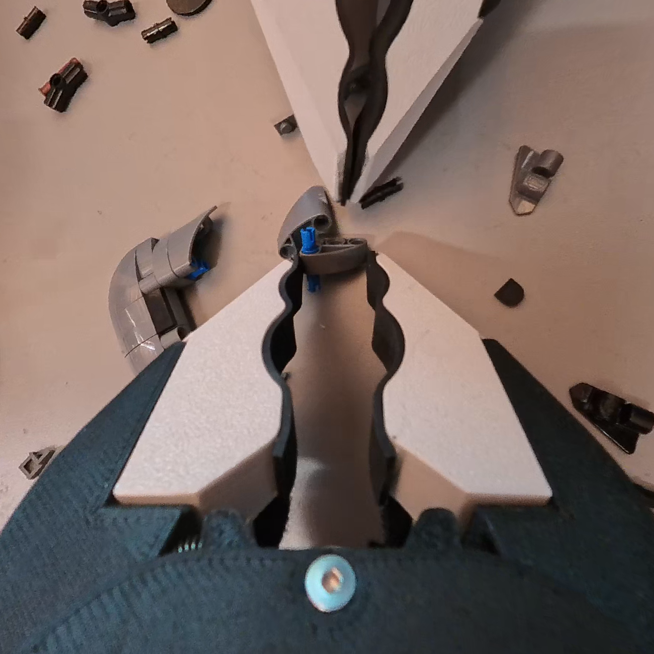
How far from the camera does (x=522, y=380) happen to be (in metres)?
0.08

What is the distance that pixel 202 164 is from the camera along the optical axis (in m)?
0.17

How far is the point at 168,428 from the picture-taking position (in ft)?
0.25

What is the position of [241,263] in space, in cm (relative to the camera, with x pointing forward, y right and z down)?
(16.6, -3.5, -2.7)

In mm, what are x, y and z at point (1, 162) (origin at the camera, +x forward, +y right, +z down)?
(201, -163, -84)

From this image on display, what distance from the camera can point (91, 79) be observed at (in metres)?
0.19

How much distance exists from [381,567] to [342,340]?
0.344 feet

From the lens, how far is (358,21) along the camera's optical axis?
0.16 meters

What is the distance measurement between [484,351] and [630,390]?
7.5 cm

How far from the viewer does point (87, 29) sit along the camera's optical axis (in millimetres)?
192

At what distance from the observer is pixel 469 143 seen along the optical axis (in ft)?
0.48

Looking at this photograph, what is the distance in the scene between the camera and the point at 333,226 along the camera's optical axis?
15.7cm

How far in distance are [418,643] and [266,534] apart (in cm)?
12.1

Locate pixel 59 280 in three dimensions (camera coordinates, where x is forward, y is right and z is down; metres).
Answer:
(0.188, -0.123, -0.023)

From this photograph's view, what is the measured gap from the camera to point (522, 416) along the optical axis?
7.6 centimetres
